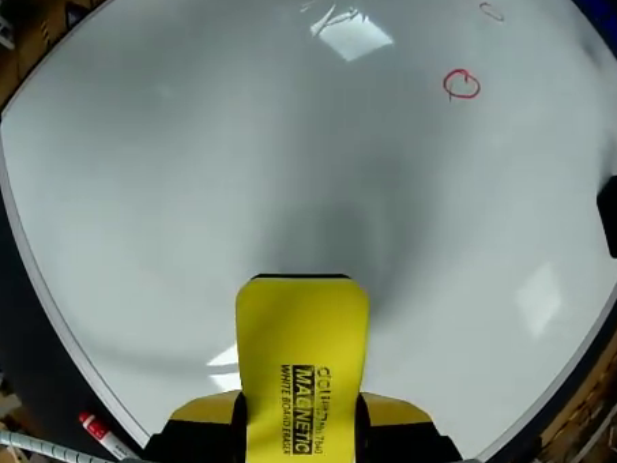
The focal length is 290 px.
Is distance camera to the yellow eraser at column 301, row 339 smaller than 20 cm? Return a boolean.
true
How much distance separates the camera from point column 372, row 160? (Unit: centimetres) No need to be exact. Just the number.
17
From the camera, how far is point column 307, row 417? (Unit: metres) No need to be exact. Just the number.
0.09
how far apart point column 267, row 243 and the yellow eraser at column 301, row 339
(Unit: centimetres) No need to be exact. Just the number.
8
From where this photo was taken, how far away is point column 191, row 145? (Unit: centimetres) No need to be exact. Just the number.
17
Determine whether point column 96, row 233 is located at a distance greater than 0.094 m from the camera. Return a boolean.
true
